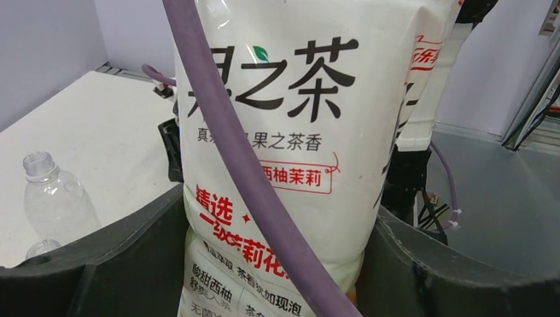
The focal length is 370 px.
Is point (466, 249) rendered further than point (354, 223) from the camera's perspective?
Yes

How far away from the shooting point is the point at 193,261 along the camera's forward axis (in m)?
0.116

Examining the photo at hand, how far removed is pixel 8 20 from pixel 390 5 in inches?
34.25

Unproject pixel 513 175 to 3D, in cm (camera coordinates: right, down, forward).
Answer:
(47.6, 3.5, 74.2)

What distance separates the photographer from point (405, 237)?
9.3cm

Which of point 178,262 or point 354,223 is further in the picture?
point 178,262

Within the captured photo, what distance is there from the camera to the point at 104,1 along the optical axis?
91.6cm

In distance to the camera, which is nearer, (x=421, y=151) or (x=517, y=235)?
(x=421, y=151)

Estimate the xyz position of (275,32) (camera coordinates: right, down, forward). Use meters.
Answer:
(-0.001, -0.029, 0.084)

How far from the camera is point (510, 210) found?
2.200 feet

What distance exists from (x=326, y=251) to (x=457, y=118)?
864 millimetres

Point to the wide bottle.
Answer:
(300, 112)

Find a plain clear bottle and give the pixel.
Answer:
[52, 197]

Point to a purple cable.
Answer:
(247, 163)

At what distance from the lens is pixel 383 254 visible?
93mm

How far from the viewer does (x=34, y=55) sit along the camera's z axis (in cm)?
78.6

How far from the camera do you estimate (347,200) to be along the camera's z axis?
89 mm

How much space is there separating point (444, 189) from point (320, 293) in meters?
0.695

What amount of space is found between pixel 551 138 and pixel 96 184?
3.228 feet

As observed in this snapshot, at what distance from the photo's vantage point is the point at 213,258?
0.110 meters
